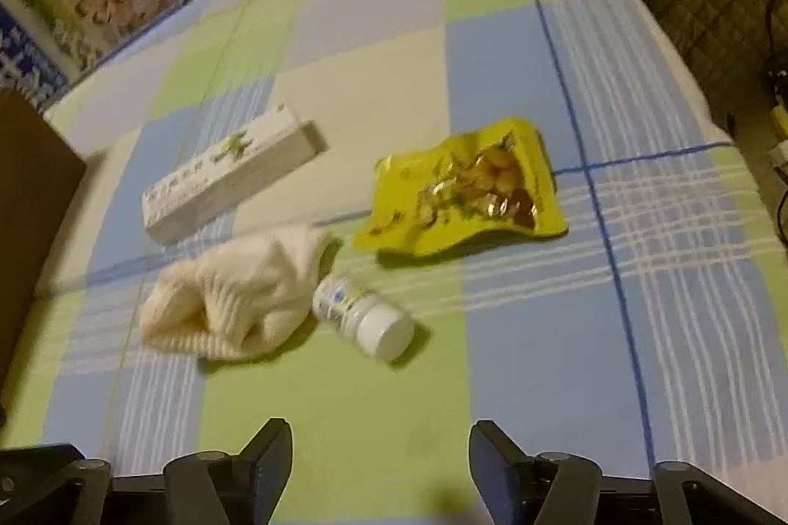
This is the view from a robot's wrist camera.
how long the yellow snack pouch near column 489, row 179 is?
4in
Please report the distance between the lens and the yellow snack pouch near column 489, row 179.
11in
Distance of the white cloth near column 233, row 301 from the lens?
10in
